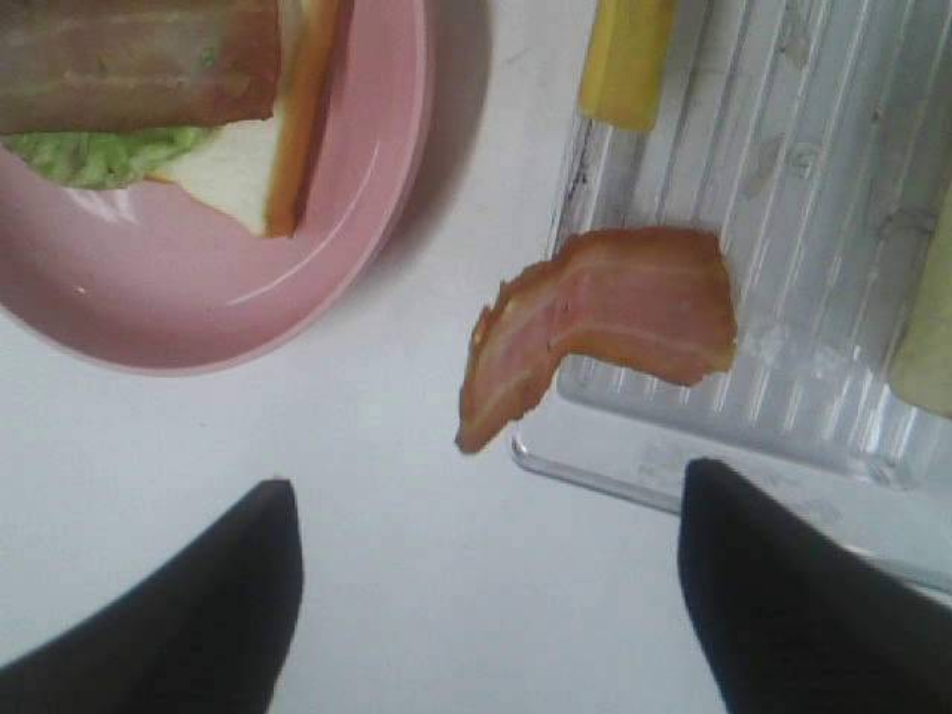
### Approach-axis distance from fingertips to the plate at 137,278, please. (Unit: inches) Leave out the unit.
7.0

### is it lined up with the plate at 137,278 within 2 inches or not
No.

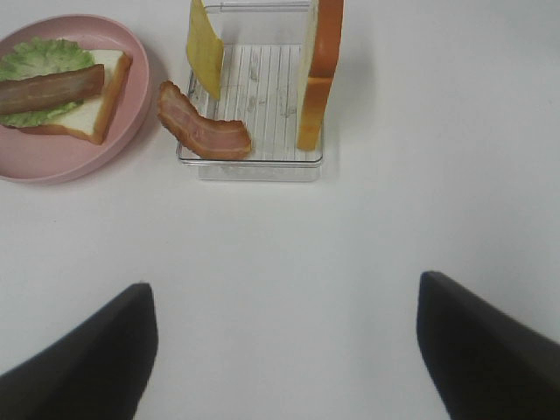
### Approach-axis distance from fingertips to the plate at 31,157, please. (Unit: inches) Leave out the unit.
13.4

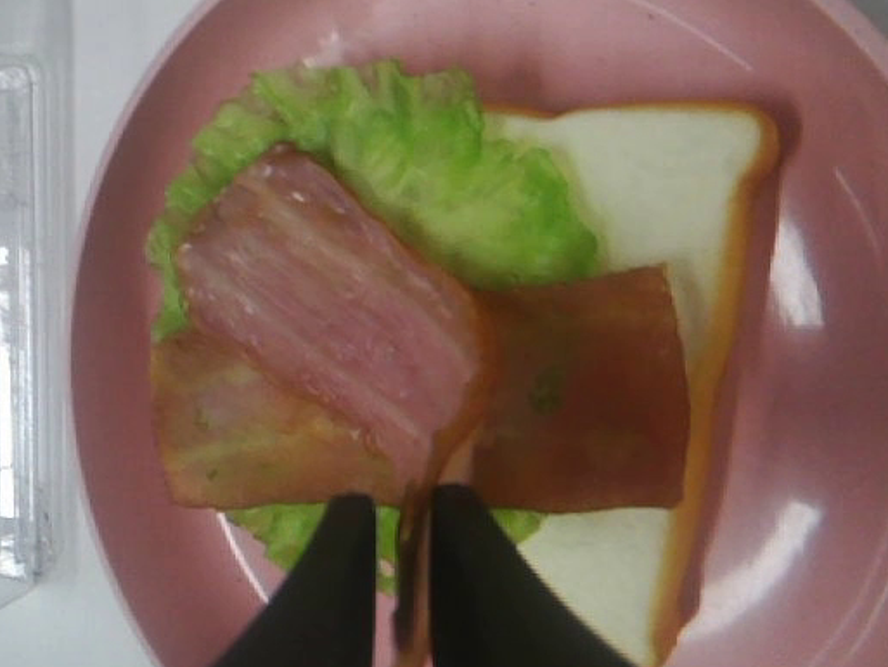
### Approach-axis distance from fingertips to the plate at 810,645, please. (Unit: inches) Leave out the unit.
1.2

